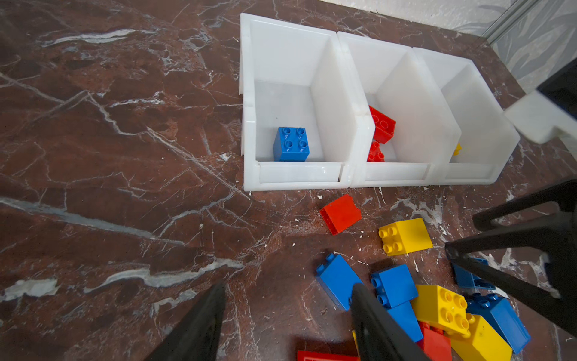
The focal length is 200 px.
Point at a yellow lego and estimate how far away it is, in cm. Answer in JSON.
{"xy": [405, 237], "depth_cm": 22.4}
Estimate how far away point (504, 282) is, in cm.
14.8
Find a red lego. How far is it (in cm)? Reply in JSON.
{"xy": [341, 213], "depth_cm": 23.4}
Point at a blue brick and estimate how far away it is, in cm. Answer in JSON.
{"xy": [291, 143], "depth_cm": 21.9}
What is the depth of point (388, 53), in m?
0.288
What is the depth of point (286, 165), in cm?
20.8
